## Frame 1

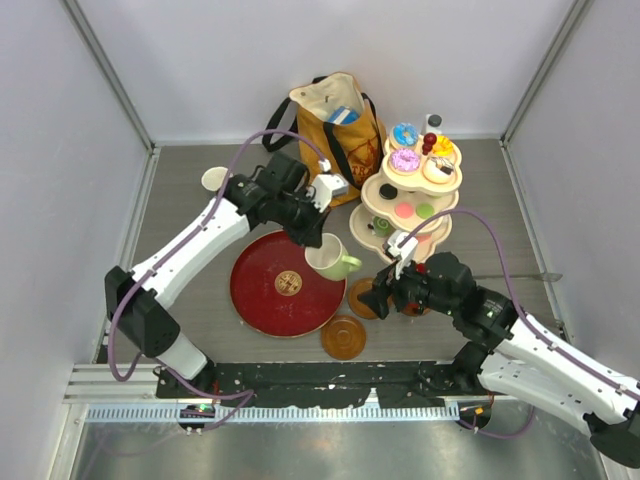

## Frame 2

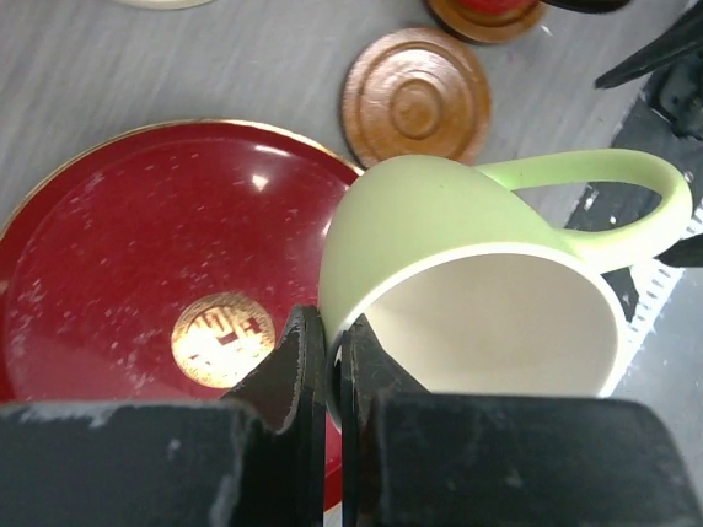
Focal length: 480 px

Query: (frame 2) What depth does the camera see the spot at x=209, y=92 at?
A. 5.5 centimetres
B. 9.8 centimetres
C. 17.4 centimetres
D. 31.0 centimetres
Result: D
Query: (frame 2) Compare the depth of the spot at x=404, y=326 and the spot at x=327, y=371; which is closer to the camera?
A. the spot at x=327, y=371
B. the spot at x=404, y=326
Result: A
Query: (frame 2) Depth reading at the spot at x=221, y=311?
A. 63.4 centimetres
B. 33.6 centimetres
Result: B
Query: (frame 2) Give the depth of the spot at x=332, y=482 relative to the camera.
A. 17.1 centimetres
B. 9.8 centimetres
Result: B
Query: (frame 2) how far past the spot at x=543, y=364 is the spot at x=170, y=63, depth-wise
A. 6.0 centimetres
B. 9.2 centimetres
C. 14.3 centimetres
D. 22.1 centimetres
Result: C
